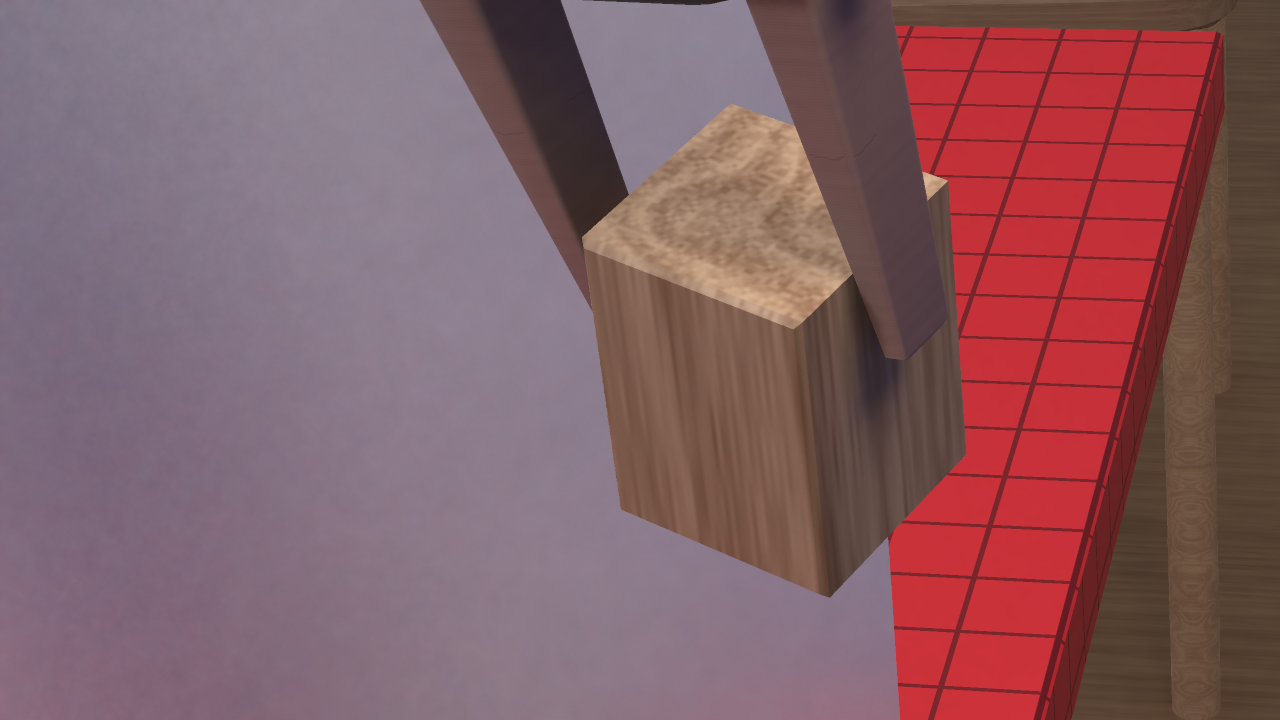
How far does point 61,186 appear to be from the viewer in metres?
0.769

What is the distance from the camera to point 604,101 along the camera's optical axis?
0.820m

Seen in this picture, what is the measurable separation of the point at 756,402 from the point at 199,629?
217 millimetres

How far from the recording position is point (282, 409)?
0.813 metres

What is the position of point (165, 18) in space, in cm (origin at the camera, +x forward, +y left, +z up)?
(76.5, 9.1, 6.6)

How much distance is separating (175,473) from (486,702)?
10.0cm

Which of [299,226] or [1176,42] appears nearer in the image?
[299,226]

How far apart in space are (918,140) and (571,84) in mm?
557

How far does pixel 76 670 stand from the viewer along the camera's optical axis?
0.815 meters

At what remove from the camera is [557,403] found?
2.770 ft

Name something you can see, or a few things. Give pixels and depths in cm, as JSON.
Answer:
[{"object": "block", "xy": [763, 362], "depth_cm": 63.8}]

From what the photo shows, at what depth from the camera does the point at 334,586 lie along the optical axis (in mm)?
836

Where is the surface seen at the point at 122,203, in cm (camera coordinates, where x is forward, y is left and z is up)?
(77.7, 10.1, 3.1)

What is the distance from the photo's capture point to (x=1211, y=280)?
7.071 feet

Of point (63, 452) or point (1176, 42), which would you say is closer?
point (63, 452)

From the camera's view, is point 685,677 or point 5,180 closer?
point 5,180

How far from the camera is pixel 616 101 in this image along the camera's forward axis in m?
0.821

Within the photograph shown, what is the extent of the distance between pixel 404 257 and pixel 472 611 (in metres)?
0.088
